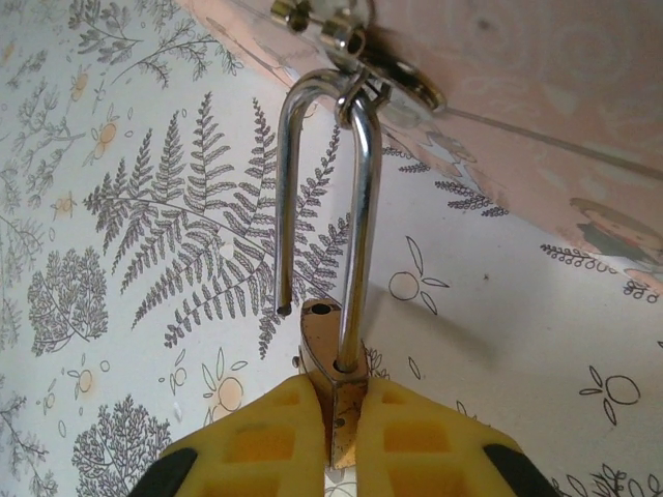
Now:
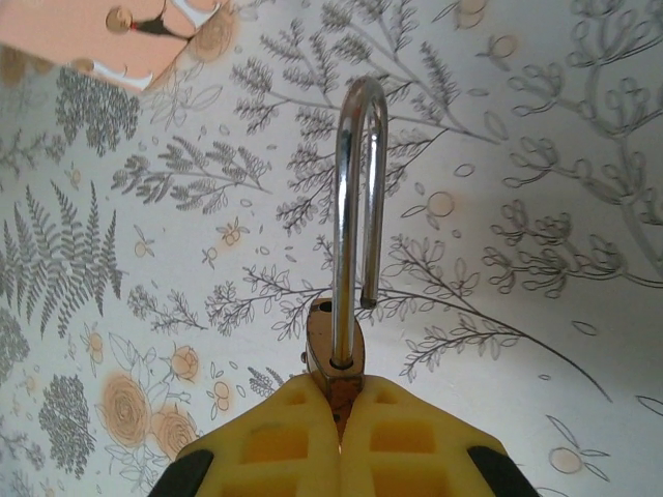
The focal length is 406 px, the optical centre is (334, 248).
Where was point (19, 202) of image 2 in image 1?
[184, 111]
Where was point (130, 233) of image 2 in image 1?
[390, 246]
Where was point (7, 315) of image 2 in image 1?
[95, 262]
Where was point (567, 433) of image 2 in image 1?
out of view
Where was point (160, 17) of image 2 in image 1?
out of view
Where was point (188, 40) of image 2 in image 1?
out of view
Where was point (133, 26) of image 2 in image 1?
out of view
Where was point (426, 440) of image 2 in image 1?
on the gripper
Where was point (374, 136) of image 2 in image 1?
moved
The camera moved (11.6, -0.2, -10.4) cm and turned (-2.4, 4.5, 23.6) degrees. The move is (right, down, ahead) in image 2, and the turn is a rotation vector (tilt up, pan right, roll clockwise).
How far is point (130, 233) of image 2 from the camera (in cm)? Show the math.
Same point in image 1: (390, 246)
Lens distortion: small
Without the rotation = (390, 246) rotated by (2.4, -4.5, -23.6) degrees = (350, 214)
Disparity in x = 350 - 130 = 220 px
Pixels from centre = 350 - 334 = 16 px
Depth = (focal length · move right - pixels from centre · move ahead) / disparity = (406 · 11.6 - 16 · (-10.4)) / 220 = (4709.6 - (-166.4)) / 220 = 4876 / 220 = 22.2 cm
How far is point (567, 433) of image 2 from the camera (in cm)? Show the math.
Same point in image 1: out of view, so can't triangulate
Estimated depth ≈ 12.4 cm
